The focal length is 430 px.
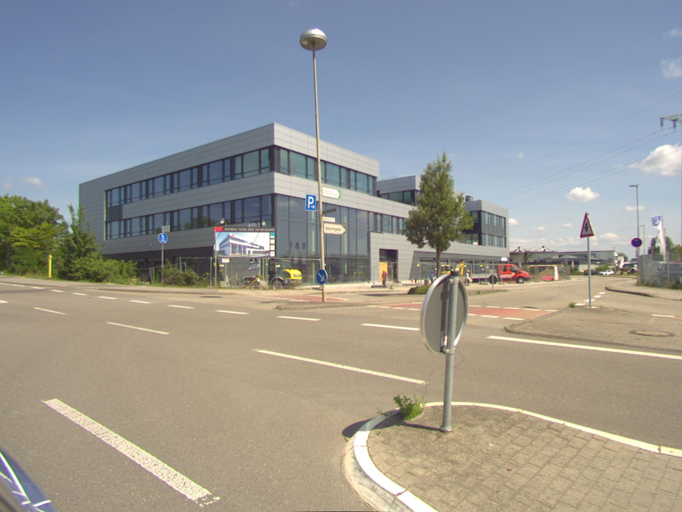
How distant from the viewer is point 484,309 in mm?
13441

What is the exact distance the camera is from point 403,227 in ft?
75.7

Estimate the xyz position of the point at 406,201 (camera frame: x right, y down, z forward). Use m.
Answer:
(11.27, -9.17, 72.97)

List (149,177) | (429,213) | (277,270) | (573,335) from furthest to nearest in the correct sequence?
(149,177) > (277,270) > (429,213) > (573,335)

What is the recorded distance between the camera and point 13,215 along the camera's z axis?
145 feet

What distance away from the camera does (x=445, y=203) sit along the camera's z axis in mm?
21138

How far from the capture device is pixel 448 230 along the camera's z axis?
2122cm

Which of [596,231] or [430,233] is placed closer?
[596,231]

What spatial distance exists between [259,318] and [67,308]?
826cm

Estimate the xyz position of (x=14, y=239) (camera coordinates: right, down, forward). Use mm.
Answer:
(-29245, -1484, 38334)

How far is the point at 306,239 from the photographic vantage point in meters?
42.2

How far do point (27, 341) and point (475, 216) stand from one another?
19028 mm

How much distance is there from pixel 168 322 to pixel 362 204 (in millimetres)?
39744

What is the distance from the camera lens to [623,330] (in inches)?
347

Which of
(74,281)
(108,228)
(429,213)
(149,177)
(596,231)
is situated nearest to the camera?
(596,231)

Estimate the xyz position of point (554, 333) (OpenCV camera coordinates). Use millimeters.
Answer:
(4118, 1445, 8174)

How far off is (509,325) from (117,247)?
188 feet

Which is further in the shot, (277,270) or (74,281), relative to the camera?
(74,281)

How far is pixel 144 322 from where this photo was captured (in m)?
11.2

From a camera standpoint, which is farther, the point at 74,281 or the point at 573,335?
the point at 74,281

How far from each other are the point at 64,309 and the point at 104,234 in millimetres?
49942

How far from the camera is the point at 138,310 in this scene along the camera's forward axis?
571 inches

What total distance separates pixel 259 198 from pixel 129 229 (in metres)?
24.7
